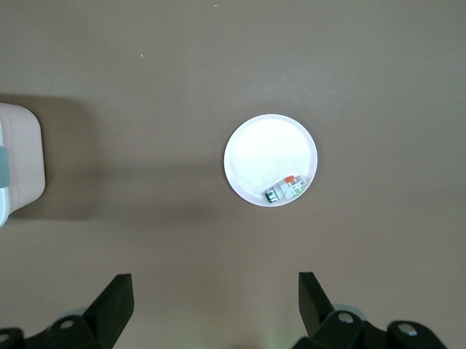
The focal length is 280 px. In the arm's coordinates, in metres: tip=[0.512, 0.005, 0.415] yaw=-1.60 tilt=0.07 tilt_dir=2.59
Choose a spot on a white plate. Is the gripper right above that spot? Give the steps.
White plate: pixel (271, 148)
Where the gripper would land: (234, 169)
Error right in the image ≈ 0.074 m
Error up in the image ≈ 0.041 m
Image right, in the arm's axes = (cos(yaw), sin(yaw)) = (cos(-1.60), sin(-1.60)) = (-0.029, -1.000)
Image up, in the arm's axes = (-sin(yaw), cos(yaw)) = (1.000, -0.029)
Move = error right * image right + error up * image up = 0.074 * (-0.029, -1.000) + 0.041 * (1.000, -0.029) = (0.039, -0.075) m
New position = tip + move = (0.512, 0.005) + (0.039, -0.075) = (0.551, -0.070) m
Length of the move = sqrt(0.039^2 + (-0.075)^2) = 0.085 m
Lined up (within 0.02 m)? 0.085 >= 0.02, so no
